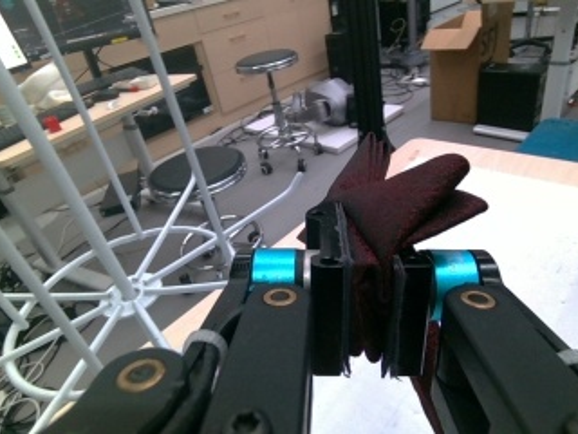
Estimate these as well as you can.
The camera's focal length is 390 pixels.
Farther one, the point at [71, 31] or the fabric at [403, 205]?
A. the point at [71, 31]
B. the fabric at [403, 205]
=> A
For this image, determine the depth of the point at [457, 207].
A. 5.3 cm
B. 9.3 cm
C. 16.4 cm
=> B
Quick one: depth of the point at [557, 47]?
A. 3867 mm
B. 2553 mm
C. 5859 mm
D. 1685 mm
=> D
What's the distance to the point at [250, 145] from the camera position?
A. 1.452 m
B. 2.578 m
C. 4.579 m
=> B
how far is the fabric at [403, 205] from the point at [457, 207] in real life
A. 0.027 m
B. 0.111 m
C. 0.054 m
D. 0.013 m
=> D
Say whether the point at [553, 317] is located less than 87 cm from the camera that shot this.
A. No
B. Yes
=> B
